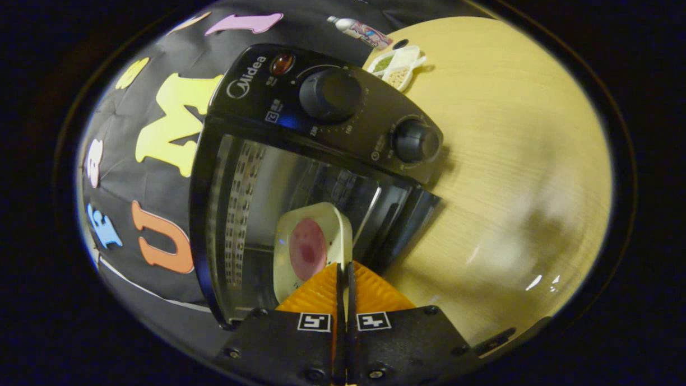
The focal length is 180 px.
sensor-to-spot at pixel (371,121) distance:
4.2 in
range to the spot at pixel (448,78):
6.4 in
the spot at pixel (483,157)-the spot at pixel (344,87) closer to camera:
The spot at pixel (344,87)
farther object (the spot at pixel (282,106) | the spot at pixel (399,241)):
The spot at pixel (399,241)
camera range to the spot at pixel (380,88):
3.9 in
